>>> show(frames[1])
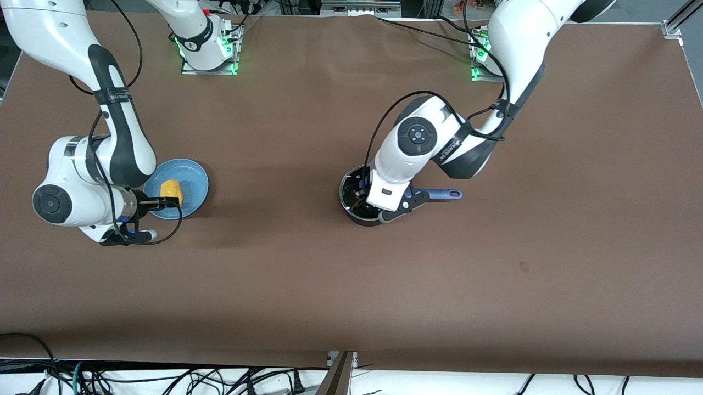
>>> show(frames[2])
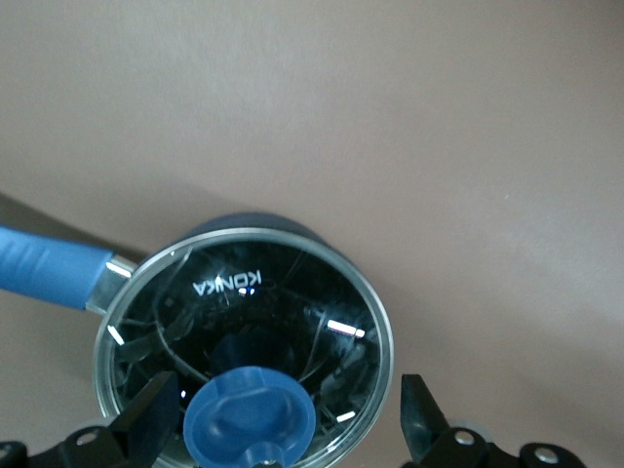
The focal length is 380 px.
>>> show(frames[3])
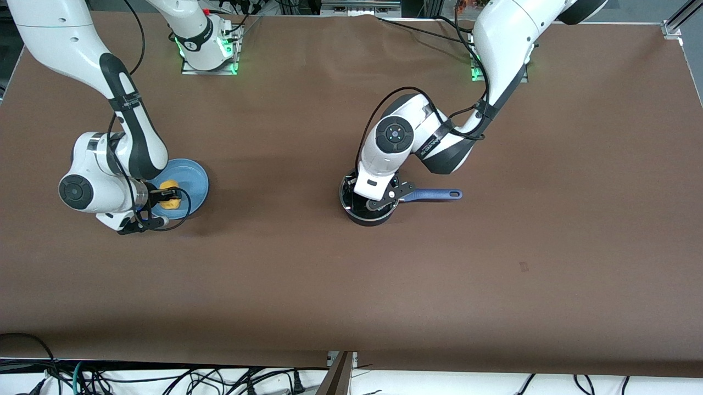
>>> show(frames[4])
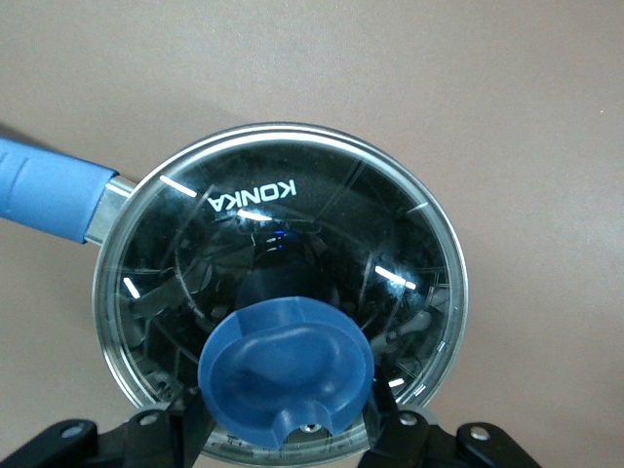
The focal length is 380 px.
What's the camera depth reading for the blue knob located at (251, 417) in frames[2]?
180 mm
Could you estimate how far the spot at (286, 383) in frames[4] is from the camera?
134 mm
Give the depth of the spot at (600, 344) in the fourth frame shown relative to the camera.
294 mm
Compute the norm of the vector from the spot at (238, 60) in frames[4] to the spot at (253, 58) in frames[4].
10 mm
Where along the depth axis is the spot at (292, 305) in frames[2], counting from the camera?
238 mm
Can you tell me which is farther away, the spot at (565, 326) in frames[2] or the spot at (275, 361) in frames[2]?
the spot at (565, 326) in frames[2]
